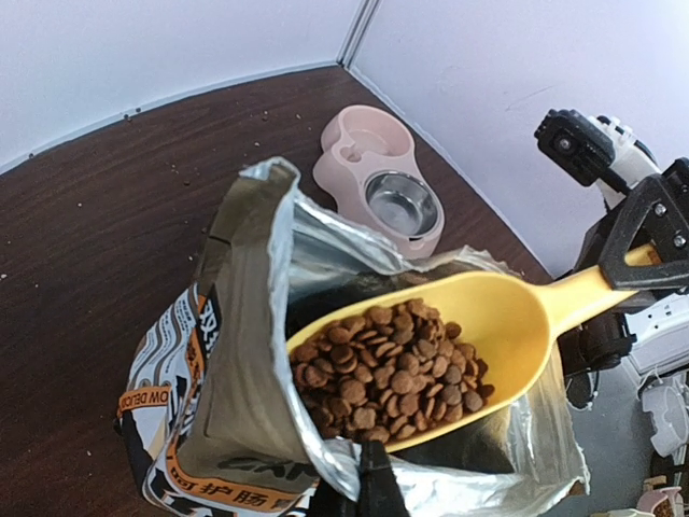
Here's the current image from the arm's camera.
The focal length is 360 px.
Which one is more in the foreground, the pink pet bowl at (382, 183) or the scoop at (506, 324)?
The scoop
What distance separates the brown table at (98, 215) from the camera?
38.2cm
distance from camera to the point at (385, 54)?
71.3cm
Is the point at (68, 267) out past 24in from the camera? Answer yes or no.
No
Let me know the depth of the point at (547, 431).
14.5cm
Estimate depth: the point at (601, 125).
19.1cm
